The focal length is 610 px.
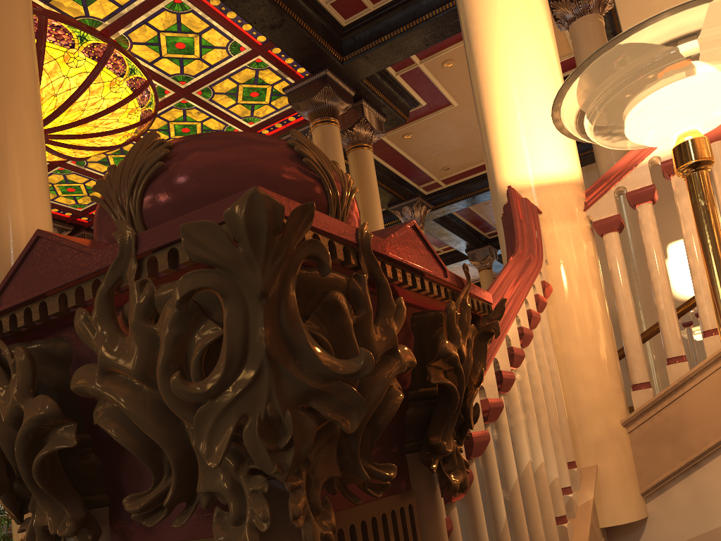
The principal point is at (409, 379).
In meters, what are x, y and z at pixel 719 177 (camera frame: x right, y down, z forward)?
(1.04, -0.68, 2.07)

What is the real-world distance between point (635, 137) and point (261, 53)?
7.00m

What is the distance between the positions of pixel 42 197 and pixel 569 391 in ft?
11.7

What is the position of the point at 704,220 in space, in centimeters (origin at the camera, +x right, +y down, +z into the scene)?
(66, -36, 138)

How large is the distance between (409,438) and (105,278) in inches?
14.7

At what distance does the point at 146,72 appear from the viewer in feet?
23.4

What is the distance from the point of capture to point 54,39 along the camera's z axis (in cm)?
625

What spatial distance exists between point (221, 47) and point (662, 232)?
8119mm

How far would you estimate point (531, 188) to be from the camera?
221cm

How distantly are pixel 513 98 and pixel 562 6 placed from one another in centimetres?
527

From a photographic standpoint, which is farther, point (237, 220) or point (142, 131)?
point (142, 131)

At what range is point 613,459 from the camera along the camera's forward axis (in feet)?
6.88

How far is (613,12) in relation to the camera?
7.29 meters

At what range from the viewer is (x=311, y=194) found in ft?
2.02

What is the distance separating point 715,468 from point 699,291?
60 cm

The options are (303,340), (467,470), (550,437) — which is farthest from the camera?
(550,437)

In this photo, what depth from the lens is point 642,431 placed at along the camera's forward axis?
2.13m

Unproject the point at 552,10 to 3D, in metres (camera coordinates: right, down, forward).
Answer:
(1.49, -3.95, 6.57)

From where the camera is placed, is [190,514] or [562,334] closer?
[190,514]

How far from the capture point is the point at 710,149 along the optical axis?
1.39m

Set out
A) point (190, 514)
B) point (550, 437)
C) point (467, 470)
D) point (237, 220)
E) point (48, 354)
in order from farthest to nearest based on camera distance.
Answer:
1. point (550, 437)
2. point (467, 470)
3. point (48, 354)
4. point (190, 514)
5. point (237, 220)

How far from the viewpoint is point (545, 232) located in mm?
2191

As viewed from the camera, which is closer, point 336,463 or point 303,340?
point 303,340
